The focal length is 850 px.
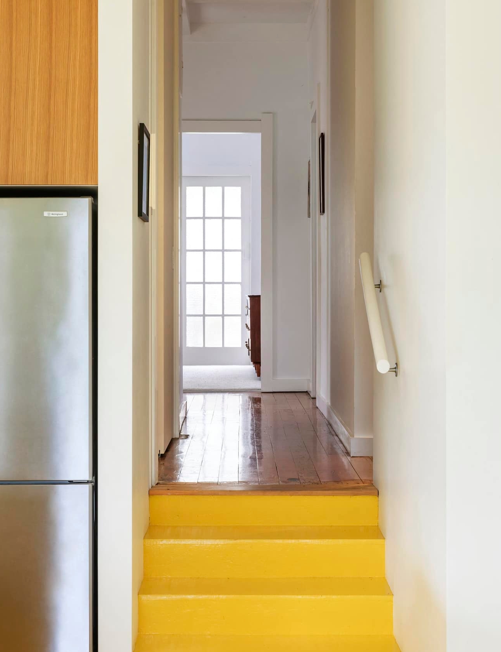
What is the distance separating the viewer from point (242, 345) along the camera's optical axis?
10.1 metres

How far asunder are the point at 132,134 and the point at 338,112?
8.34 feet

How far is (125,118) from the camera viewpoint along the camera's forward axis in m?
2.58

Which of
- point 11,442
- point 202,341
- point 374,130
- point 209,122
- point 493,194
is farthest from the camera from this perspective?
point 202,341

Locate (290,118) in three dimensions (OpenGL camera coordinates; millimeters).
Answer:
(335, 1731, -7088)

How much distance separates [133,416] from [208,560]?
0.66 m

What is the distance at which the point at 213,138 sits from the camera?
32.0ft

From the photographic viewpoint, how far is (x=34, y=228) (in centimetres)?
259

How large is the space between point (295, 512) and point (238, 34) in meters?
4.95

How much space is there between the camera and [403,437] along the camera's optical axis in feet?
8.51

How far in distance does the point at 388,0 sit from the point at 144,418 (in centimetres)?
162

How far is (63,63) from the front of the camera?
2611 mm

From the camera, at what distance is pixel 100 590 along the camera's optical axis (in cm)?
260

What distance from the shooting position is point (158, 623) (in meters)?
2.78

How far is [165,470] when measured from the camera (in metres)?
3.65

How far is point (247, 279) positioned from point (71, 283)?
732 centimetres

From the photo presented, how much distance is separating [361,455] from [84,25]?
236cm

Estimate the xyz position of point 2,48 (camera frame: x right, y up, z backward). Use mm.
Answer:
(-766, 856, -2612)

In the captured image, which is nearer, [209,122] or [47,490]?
[47,490]

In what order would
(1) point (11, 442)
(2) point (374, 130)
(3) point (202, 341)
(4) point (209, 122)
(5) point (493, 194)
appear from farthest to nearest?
(3) point (202, 341) → (4) point (209, 122) → (2) point (374, 130) → (1) point (11, 442) → (5) point (493, 194)

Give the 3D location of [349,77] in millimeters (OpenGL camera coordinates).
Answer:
(513, 1293, -4424)

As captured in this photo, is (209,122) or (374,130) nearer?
(374,130)
